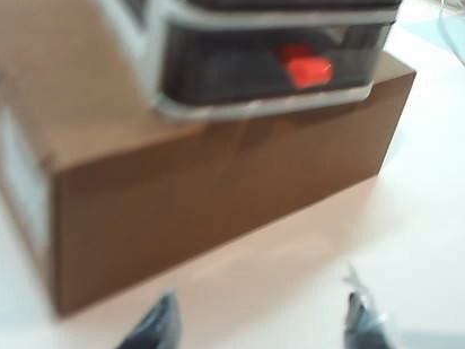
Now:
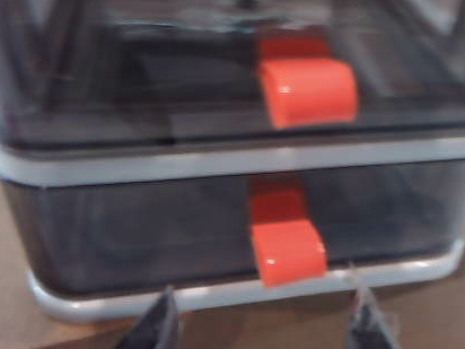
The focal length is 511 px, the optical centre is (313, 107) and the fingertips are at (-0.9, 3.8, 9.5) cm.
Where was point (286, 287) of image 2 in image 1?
[298, 101]
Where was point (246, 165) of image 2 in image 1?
[294, 22]
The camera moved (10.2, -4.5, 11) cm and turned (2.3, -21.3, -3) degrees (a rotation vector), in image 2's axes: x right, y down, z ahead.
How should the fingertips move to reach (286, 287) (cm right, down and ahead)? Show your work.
Same point in image 1: (298, 101)
Lens distortion: small
Without the rotation = (298, 101) rotated by (-2.3, 21.3, 3) degrees = (495, 126)
Disparity in x = 495 - 286 = 209 px
Pixels from centre = 495 - 313 = 182 px
Depth = (focal length * move right - pixels from centre * move ahead) / disparity = (511 * 10.2 - 182 * 11) / 209 = (5212.2 - 2002) / 209 = 3210.2 / 209 = 15.4 cm
Right of the camera = (x - centre x) * depth / focal length = (286 - 313) * 15.4 / 511 = -0.8 cm
Down from the camera = (y - centre y) * depth / focal length = (287 - 107) * 15.4 / 511 = 5.4 cm
Offset = (right, down, depth) - fingertips = (-0.8, 5.4, 15.4) - (-0.9, 3.8, 9.5) = (0.1, 1.6, 5.9) cm
Between the fingers? no
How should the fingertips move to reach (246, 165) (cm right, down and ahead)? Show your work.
Same point in image 1: (294, 22)
Lens distortion: small
Without the rotation = (294, 22) rotated by (-2.3, 21.3, 3) degrees = (494, 43)
Disparity in x = 494 - 246 = 248 px
Pixels from centre = 494 - 313 = 181 px
Depth = (focal length * move right - pixels from centre * move ahead) / disparity = (511 * 10.2 - 181 * 11) / 248 = (5212.2 - 1991) / 248 = 3221.2 / 248 = 13.0 cm
Right of the camera = (x - centre x) * depth / focal length = (246 - 313) * 13.0 / 511 = -1.7 cm
Down from the camera = (y - centre y) * depth / focal length = (165 - 107) * 13.0 / 511 = 1.5 cm
Offset = (right, down, depth) - fingertips = (-1.7, 1.5, 13.0) - (-0.9, 3.8, 9.5) = (-0.8, -2.3, 3.5) cm
Between the fingers? no
